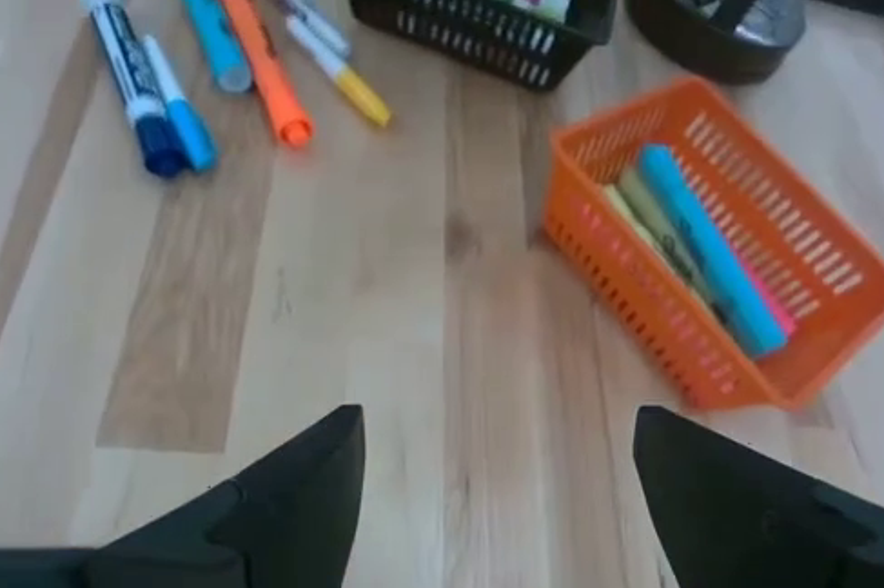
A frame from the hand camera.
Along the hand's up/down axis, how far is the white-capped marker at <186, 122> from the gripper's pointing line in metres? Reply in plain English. 0.048 m up in the wrist view.
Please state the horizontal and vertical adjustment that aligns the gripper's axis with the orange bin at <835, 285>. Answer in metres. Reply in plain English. Go 0.184 m to the right and 0.029 m down.
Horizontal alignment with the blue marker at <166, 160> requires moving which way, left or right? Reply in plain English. Left!
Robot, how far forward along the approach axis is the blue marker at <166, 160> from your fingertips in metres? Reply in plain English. Roughly 0.180 m.
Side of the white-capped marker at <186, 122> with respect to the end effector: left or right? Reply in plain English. I'm going with left.
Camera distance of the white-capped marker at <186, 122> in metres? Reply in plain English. Its depth is about 0.274 m.
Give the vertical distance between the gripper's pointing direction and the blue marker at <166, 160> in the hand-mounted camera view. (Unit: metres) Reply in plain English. 0.032 m up in the tool frame.
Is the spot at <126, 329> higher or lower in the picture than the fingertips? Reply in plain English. In the picture, the spot at <126, 329> appears higher than the fingertips.
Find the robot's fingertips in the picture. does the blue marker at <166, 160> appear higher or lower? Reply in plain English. In the picture, the blue marker at <166, 160> appears higher than the robot's fingertips.
